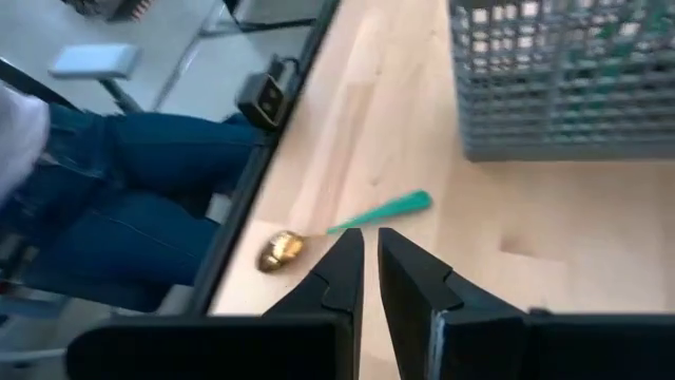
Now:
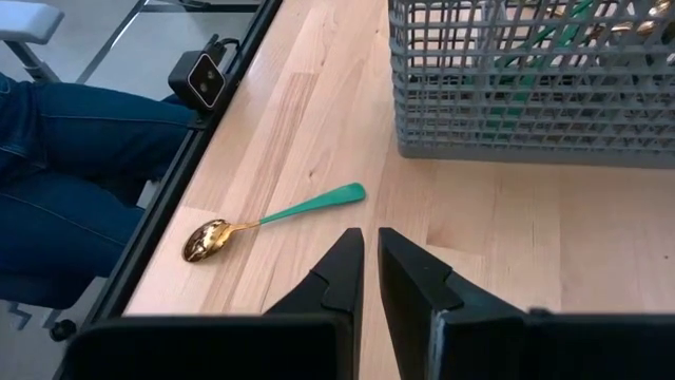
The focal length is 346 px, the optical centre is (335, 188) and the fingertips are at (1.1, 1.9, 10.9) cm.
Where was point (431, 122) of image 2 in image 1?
[499, 125]
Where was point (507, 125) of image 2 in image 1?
[588, 121]
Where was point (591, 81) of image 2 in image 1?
out of view
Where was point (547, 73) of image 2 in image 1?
[635, 61]
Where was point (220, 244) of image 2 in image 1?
[291, 255]
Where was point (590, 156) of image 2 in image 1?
out of view
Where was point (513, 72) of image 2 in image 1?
[591, 64]
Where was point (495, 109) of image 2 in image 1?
[572, 105]
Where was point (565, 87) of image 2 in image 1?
[659, 73]
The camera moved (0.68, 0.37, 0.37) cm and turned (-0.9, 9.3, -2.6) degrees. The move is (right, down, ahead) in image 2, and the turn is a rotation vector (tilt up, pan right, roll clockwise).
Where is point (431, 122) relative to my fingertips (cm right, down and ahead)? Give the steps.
Same point in image 1: (499, 125)
Lens distortion: small
Corrected for the turn = (499, 125) rotated by (0.9, -9.3, 2.6) degrees = (438, 129)
Disparity in x = 438 - 431 = 7 px, too small to triangulate
Depth: about 27.4 cm
Right of the camera = (x - centre x) * depth / focal length = (431 - 335) * 27.4 / 346 = 7.6 cm
Down from the camera = (y - centre y) * depth / focal length = (122 - 188) * 27.4 / 346 = -5.2 cm
Offset = (right, down, depth) - fingertips = (7.6, -5.2, 27.4) - (1.1, 1.9, 10.9) = (6.5, -7.1, 16.5) cm
Would closing now pinch that exact spot? no
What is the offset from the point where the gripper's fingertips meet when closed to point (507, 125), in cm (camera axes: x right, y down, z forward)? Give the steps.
Same point in image 1: (588, 121)
Lens distortion: small
Corrected for the turn = (588, 121) rotated by (0.9, -9.3, 2.6) degrees = (513, 131)
Disparity in x = 513 - 507 = 6 px, too small to triangulate
Depth: about 26.4 cm
Right of the camera: about 13.3 cm
Down from the camera: about -4.9 cm
Offset = (right, down, depth) - fingertips = (13.3, -4.9, 26.4) - (1.1, 1.9, 10.9) = (12.2, -6.8, 15.5) cm
Would closing now pinch that exact spot? no
